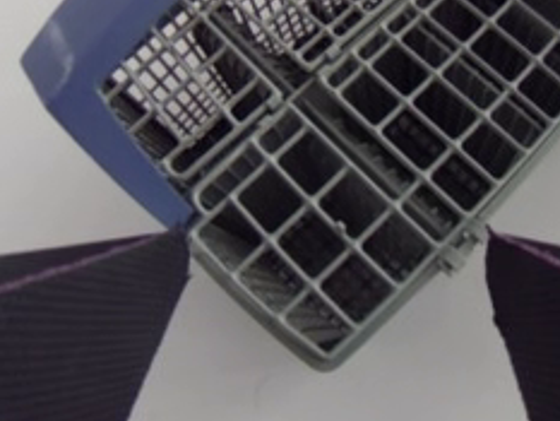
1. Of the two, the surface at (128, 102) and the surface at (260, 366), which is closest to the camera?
The surface at (128, 102).
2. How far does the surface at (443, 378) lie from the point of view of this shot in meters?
0.262 meters.
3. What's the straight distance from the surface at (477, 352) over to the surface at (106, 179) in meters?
0.234 meters.
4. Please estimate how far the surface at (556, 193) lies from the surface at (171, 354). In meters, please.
0.228 meters.
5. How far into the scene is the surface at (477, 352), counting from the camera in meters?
0.261 meters.
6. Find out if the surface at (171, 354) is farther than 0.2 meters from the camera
Yes.
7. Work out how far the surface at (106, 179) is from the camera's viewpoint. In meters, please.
0.327 meters.
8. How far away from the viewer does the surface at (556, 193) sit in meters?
0.268 meters.
